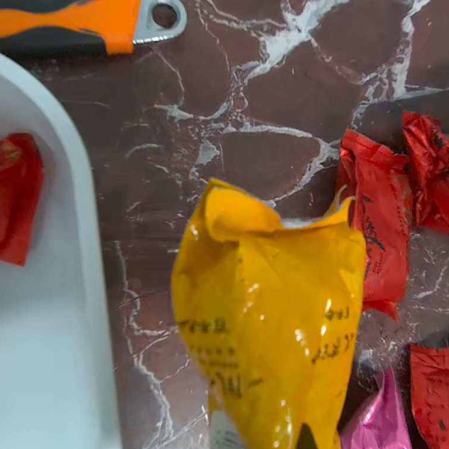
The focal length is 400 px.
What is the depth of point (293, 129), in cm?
23.2
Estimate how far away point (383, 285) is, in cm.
21.2
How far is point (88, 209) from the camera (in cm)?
13.1
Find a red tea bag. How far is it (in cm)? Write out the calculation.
Position in the image: (373, 170)
Endpoints: (374, 142), (374, 309)
Apparent size = 309 - 142 = 167 px
True size ≈ 8.8 cm
Distance from the camera = focal length * true size / apparent size = 400 * 8.8 / 167 = 21.1 cm
